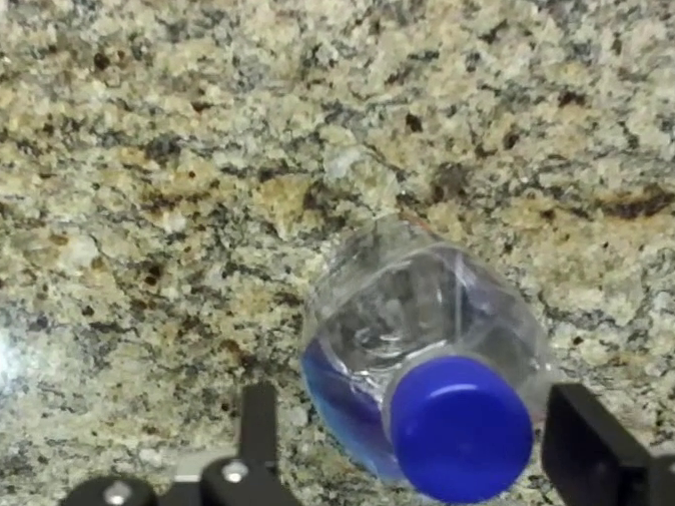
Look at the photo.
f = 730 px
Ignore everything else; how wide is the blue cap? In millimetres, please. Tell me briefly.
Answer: Roughly 29 millimetres.
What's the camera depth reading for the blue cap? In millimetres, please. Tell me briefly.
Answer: 155 millimetres or so.
